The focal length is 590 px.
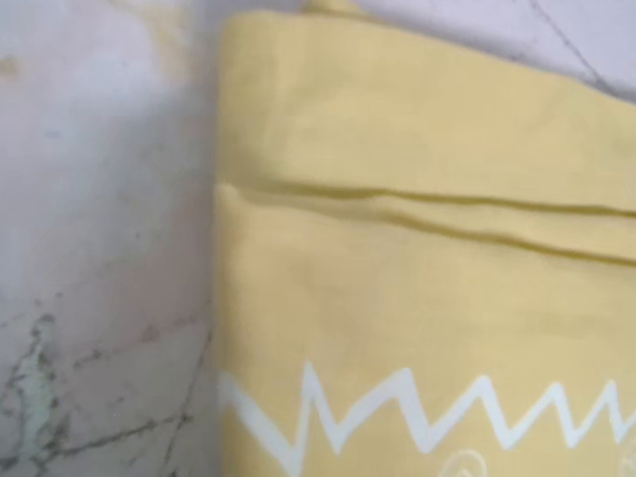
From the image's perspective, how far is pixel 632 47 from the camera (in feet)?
0.478

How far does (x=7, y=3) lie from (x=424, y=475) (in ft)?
0.313

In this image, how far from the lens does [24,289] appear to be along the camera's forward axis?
3.10 inches

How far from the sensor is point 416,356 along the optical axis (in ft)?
0.342

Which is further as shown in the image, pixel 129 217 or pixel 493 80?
pixel 493 80

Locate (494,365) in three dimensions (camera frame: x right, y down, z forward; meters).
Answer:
(0.034, 0.023, 0.112)

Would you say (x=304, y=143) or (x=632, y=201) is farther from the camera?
(x=632, y=201)

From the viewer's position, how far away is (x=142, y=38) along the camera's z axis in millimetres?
87

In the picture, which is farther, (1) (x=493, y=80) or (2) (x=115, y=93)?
(1) (x=493, y=80)

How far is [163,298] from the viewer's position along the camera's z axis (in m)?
0.088

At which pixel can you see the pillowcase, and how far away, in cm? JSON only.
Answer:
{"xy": [564, 315], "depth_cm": 12.1}

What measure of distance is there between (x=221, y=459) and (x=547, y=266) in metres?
0.073

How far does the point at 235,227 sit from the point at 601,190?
0.277 ft

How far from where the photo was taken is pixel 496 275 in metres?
0.112

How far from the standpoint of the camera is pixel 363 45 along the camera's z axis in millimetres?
100

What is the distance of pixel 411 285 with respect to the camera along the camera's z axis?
10.3 cm

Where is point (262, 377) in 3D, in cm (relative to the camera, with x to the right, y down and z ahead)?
(-0.9, 2.0, 8.9)

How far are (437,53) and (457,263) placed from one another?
3.6cm
